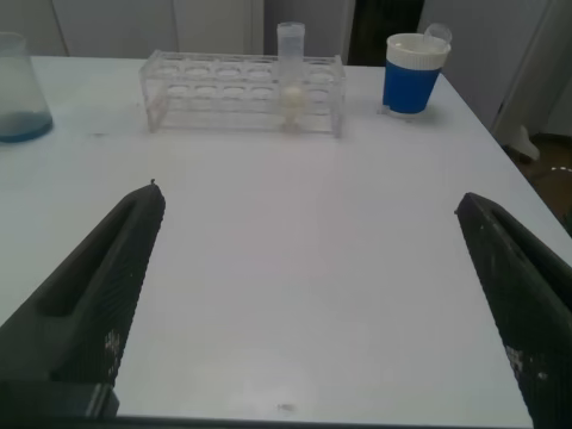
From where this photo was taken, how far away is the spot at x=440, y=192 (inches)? About 15.8 inches.
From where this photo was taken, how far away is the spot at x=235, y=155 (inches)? About 17.4 inches.
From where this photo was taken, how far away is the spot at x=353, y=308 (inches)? About 11.5 inches.
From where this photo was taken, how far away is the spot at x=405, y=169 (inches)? About 17.0 inches.
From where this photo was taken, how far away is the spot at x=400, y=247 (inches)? About 13.4 inches.
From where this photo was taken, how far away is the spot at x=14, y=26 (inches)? About 49.6 inches.
